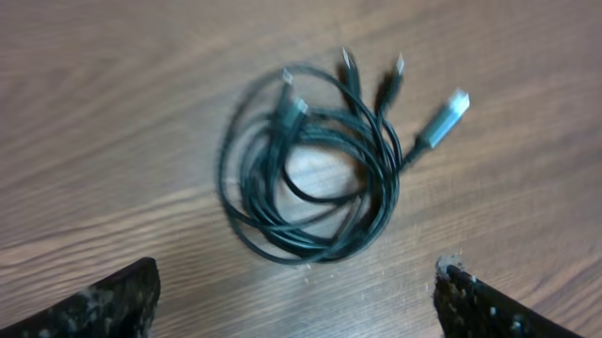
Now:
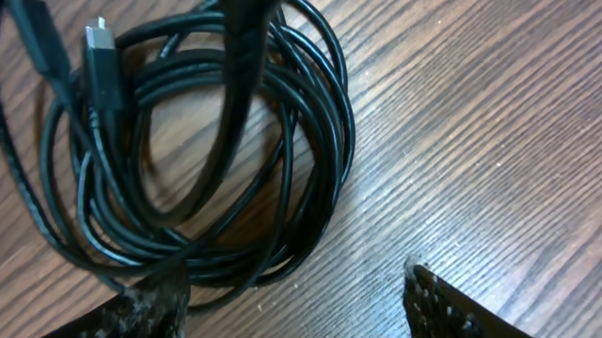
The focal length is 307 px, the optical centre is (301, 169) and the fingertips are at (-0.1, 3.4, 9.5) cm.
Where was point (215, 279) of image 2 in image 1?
[295, 247]
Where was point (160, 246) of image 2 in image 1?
[272, 220]
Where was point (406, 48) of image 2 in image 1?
[432, 173]
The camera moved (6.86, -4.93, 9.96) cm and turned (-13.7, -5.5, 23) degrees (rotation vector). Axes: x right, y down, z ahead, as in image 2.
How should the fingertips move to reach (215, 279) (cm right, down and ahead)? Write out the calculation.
Match in image 1: (295, 247)
Lens distortion: small
Without the rotation = (295, 247) rotated by (13.7, 5.5, -23) degrees = (340, 165)
Shift in x = 340 - 215 = 125 px
Pixels from centre = 340 - 301 = 39 px
Depth = (focal length × move right - pixels from centre × move ahead) / shift = (307 × 6.86 - 39 × 9.96) / 125 = (2106.02 - 388.44) / 125 = 1717.58 / 125 = 13.7 cm
Right of the camera = (x - centre x) × depth / focal length = (215 - 301) × 13.7 / 307 = -3.8 cm
Down from the camera = (y - centre y) × depth / focal length = (279 - 169) × 13.7 / 307 = 4.9 cm
Offset = (right, down, depth) - fingertips = (-3.8, 4.9, 13.7) - (-0.1, 3.4, 9.5) = (-3.7, 1.5, 4.2) cm
Between the fingers? no
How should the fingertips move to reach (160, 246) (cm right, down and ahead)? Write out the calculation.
Match in image 1: (272, 220)
Lens distortion: small
Without the rotation = (272, 220) rotated by (13.7, 5.5, -23) degrees = (308, 149)
Shift in x = 308 - 160 = 148 px
Pixels from centre = 308 - 301 = 7 px
Depth = (focal length × move right - pixels from centre × move ahead) / shift = (307 × 6.86 - 7 × 9.96) / 148 = (2106.02 - 69.72) / 148 = 2036.3 / 148 = 13.8 cm
Right of the camera = (x - centre x) × depth / focal length = (160 - 301) × 13.8 / 307 = -6.3 cm
Down from the camera = (y - centre y) × depth / focal length = (246 - 169) × 13.8 / 307 = 3.5 cm
Offset = (right, down, depth) - fingertips = (-6.3, 3.5, 13.8) - (-0.1, 3.4, 9.5) = (-6.2, 0.1, 4.3) cm
Between the fingers? no
